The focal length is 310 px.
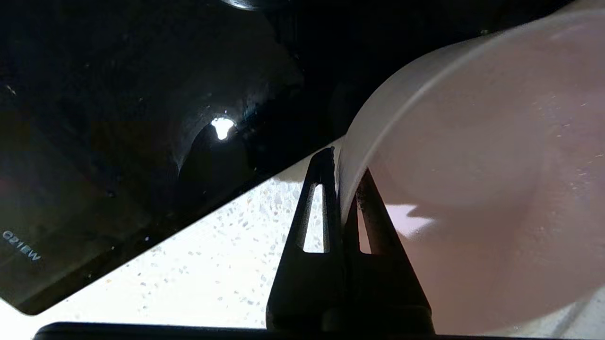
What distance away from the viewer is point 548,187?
0.154 metres

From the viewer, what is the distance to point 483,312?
0.156 m

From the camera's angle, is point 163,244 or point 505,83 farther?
point 163,244

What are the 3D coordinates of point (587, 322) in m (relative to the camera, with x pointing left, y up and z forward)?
(-0.193, -0.102, 0.207)

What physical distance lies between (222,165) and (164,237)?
0.201 ft

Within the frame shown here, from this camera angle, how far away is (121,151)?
0.533 ft

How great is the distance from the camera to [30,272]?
0.188 m

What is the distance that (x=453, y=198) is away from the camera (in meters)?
0.169

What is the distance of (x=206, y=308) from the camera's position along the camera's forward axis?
204 millimetres

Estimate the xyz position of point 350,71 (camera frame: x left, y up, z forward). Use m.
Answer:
(-0.023, 0.049, 0.147)

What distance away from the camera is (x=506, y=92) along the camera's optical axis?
5.21 inches

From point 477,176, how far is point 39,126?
0.753ft

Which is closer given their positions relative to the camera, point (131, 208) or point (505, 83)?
point (505, 83)

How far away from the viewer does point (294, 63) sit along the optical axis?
146 millimetres

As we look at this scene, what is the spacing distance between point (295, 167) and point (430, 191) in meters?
0.075

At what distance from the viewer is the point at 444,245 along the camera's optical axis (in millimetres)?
172

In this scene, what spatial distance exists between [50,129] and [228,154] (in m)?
0.091

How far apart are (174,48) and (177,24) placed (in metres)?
0.011

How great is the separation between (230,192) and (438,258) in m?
0.122

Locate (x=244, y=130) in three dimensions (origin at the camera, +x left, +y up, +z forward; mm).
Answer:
(31, 23, 159)
